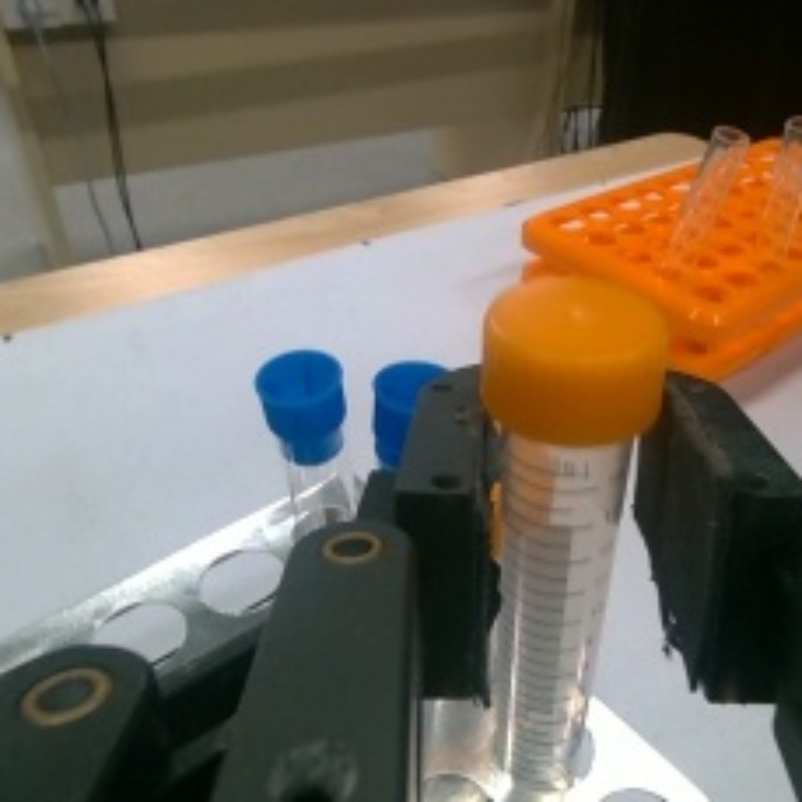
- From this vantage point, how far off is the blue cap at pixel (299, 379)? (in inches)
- Roughly 5.6 inches
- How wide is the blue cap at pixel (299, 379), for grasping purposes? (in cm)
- Roughly 1.5 centimetres
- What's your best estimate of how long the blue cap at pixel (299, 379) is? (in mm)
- Roughly 21 millimetres
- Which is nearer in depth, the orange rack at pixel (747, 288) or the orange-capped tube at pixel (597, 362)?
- The orange-capped tube
